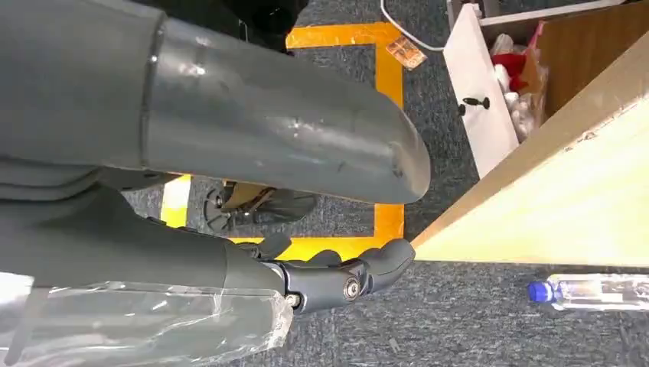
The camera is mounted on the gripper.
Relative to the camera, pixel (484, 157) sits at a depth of 66 centimetres.
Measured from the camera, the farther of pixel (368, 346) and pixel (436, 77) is pixel (436, 77).
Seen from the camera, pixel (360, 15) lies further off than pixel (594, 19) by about 31 centimetres.
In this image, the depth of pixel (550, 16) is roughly 65 centimetres.
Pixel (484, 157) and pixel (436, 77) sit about 23 centimetres from each other.
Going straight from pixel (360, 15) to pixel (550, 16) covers 41 centimetres.
